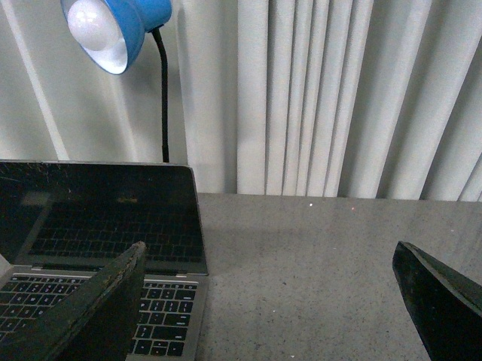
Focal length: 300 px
Determine whether the blue lamp at (117, 26) is within 66 cm of the end-effector fingertips. Answer: Yep.
